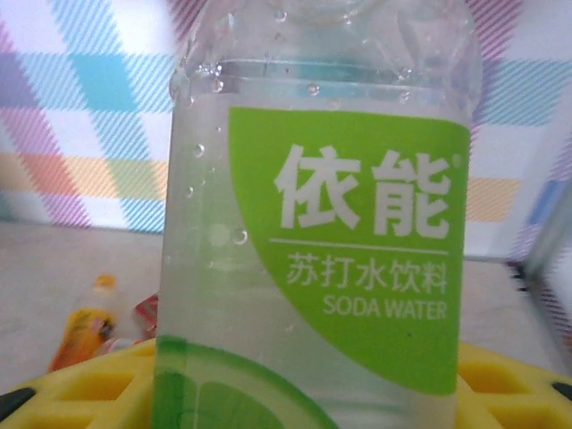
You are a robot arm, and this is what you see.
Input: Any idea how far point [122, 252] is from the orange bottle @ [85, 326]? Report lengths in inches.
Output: 8.6 inches or so.
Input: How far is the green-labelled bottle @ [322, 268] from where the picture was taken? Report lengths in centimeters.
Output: I'd estimate 5.4 centimeters.
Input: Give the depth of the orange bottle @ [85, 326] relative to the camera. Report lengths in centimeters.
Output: Approximately 47.0 centimeters.
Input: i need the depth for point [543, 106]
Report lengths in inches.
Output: 18.9 inches or so.
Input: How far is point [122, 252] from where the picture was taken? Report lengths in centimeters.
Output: Depth: 67.0 centimeters.
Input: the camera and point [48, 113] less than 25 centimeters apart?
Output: No
